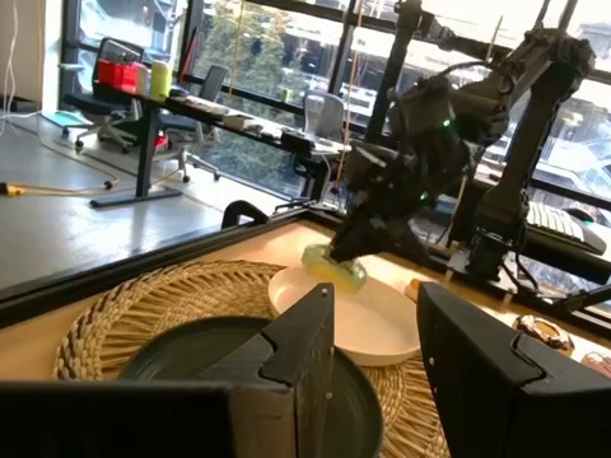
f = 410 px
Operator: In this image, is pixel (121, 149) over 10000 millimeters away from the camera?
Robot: no
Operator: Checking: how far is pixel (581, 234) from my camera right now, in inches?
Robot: approx. 38.9 inches
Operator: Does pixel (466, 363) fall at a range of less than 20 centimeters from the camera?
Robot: yes
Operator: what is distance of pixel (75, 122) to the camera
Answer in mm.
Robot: approx. 4521 millimeters
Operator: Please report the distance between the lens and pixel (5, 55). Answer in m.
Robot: approx. 4.195 meters
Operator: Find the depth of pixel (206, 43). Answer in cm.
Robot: approx. 384.9 centimeters
